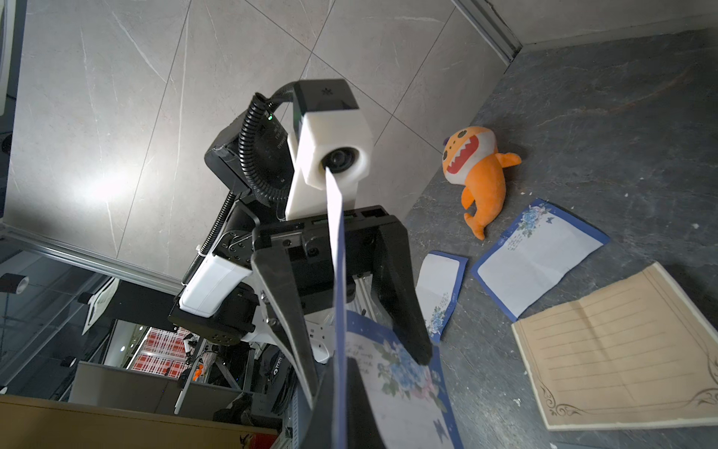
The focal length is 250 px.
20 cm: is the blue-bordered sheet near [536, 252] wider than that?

No.

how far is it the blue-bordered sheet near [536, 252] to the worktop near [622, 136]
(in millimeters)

194 mm.

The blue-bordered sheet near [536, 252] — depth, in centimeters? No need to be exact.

41 cm.

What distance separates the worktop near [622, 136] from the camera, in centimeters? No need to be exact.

37 cm.

